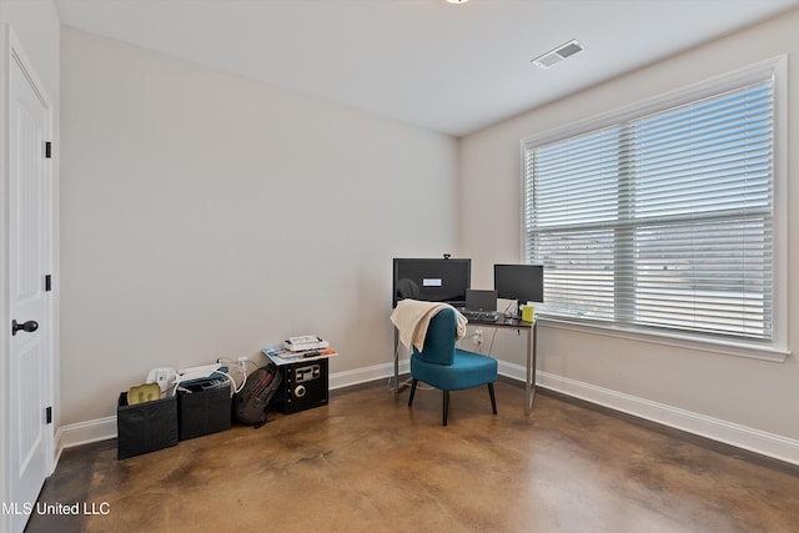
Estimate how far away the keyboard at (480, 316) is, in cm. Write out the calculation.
Opposite edges: (463, 314), (498, 317)
Actual size ≈ 32.7 cm
Apparent size = √((498 − 463)² + (317 − 314)²) = 35 px
Focal length ≈ 380 px
Depth = focal length × actual size / apparent size = 380 × 32.7 / 35 = 355.0 cm
